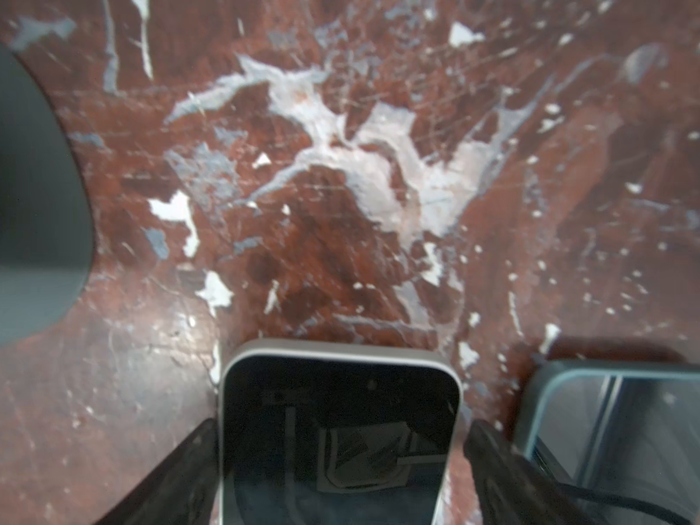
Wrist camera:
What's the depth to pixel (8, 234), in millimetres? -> about 77 mm
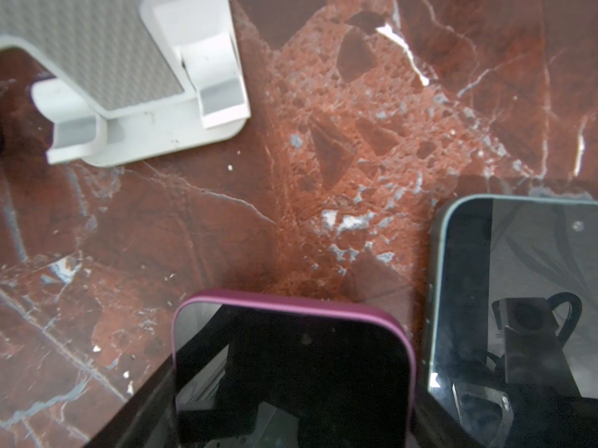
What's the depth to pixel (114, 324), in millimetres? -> about 97 mm
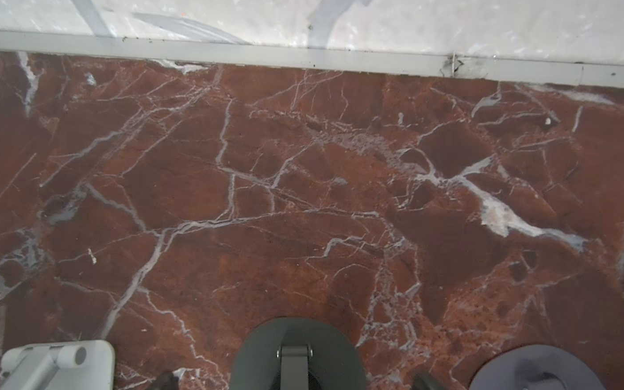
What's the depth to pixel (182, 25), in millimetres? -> about 267 mm
